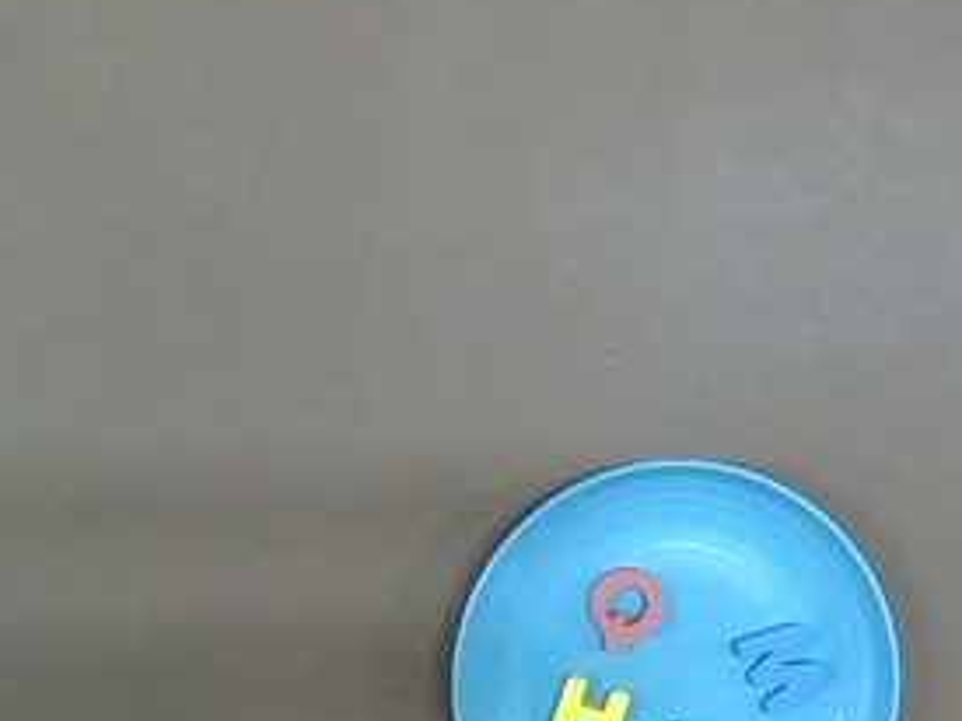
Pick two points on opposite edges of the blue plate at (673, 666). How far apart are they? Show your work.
True size ≈ 19.6 cm
Edge pixels: (453, 684), (897, 684)
Apparent size = 897 − 453 = 444 px
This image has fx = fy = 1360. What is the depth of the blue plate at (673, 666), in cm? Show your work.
Depth = focal length × true size ÷ apparent size = 1360 × 19.6 ÷ 444 = 60.0 cm
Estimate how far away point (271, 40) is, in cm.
60.7
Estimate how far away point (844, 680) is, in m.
0.610
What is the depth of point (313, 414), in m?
0.609
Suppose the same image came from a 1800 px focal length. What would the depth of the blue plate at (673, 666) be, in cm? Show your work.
Depth = focal length × true size ÷ apparent size = 1800 × 19.6 ÷ 444 = 79.5 cm
